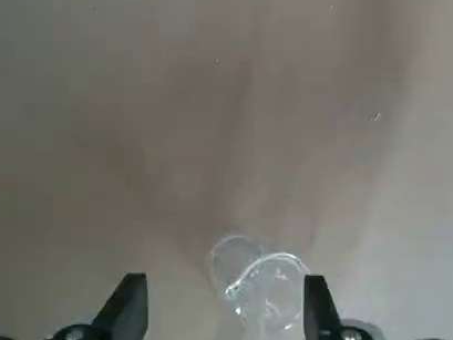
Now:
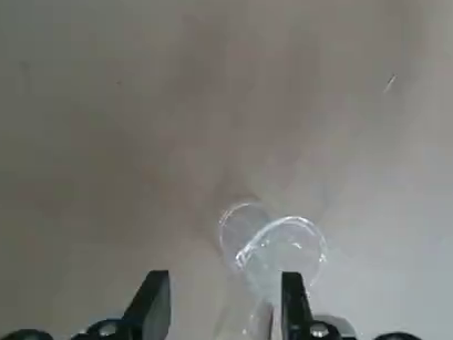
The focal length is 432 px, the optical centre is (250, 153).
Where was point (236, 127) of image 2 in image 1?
[233, 159]
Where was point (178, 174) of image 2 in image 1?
[177, 204]
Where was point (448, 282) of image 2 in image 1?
[436, 307]
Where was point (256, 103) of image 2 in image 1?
[253, 135]
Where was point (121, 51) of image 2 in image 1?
[124, 86]
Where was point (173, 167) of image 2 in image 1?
[172, 197]
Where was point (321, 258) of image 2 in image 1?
hidden
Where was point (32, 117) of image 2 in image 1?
[38, 150]
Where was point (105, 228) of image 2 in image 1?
[106, 256]
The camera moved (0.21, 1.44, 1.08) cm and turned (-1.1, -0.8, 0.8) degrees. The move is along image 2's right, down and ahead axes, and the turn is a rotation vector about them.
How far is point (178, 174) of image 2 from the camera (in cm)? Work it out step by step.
Same point in image 1: (177, 204)
Lens distortion: small
Without the rotation = (177, 204) rotated by (1.1, 0.8, -0.8) degrees = (184, 196)
Shift in y = 196 − 174 = 22 px
Pixels from centre = 196 − 153 = 43 px
Depth = (focal length × move down − pixels from centre × move ahead) / shift = (432 × 1.44 − 43 × 1.08) / 22 = (622.08 − 46.44) / 22 = 575.64 / 22 = 26.2 cm
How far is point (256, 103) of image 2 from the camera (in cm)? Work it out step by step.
Same point in image 1: (253, 135)
Lens distortion: small
Without the rotation = (253, 135) rotated by (1.1, 0.8, -0.8) degrees = (259, 127)
Shift in y = 127 − 103 = 24 px
Pixels from centre = 127 − 153 = -26 px
Depth = (focal length × move down − pixels from centre × move ahead) / shift = (432 × 1.44 − (-26) × 1.08) / 24 = (622.08 − (-28.08)) / 24 = 650.16 / 24 = 27.1 cm
